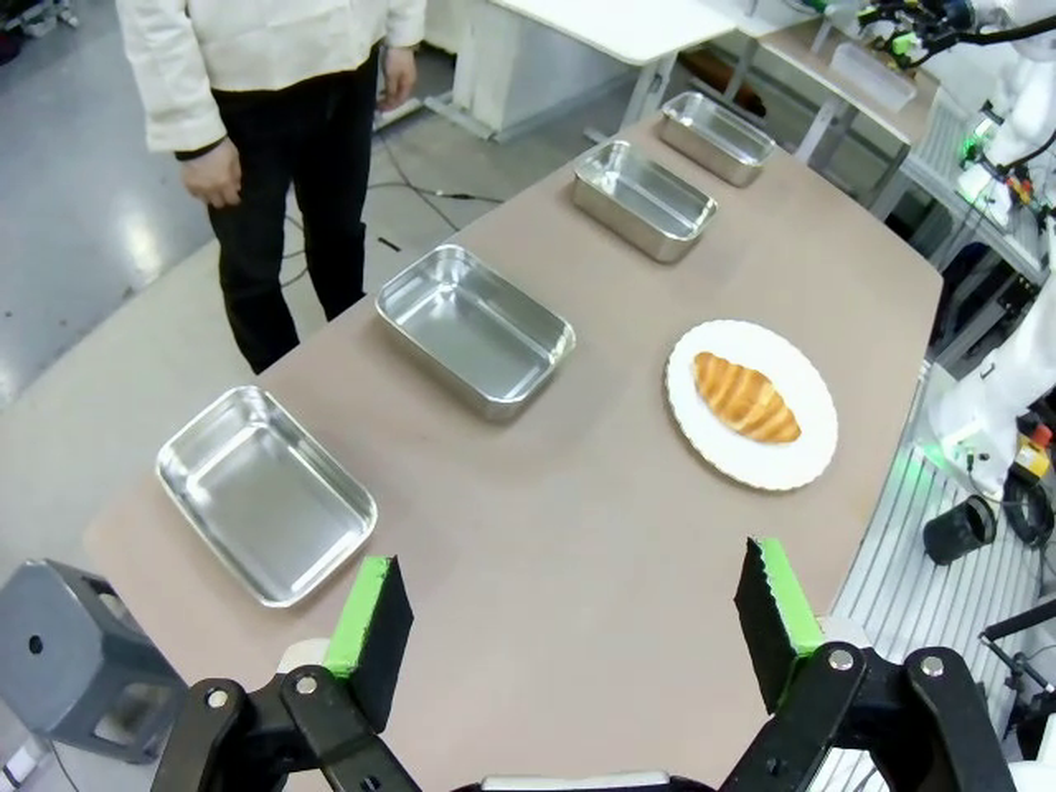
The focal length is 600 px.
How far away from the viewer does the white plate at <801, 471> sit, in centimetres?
61.3 centimetres

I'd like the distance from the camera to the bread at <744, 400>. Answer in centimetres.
62.1 centimetres

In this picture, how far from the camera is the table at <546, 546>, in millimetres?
536 millimetres

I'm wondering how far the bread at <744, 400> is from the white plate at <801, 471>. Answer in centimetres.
10.3 centimetres

